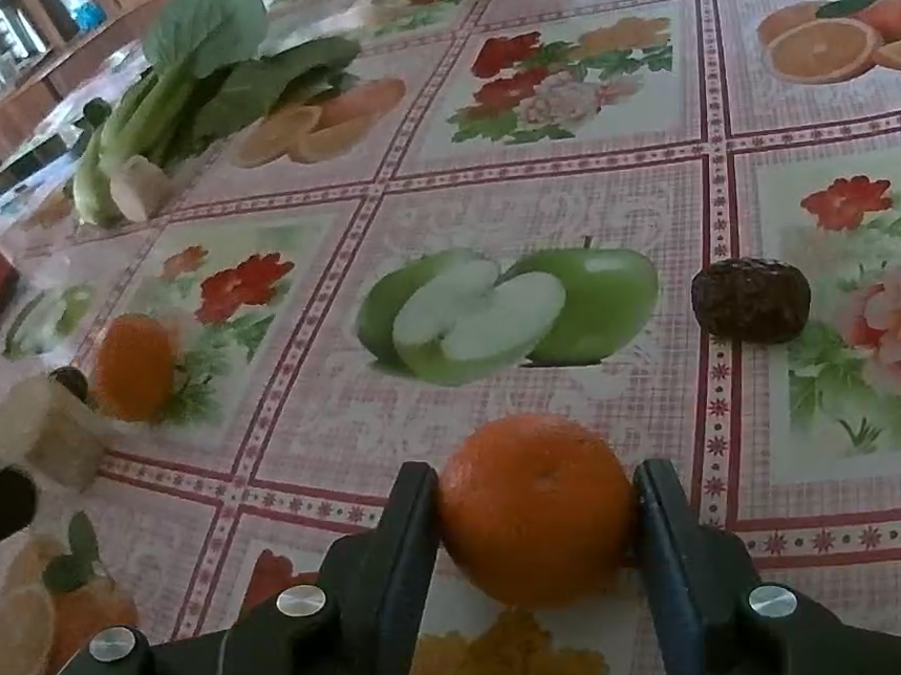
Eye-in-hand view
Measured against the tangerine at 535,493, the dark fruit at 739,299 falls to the right in the image.
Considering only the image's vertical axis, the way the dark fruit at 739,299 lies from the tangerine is up.
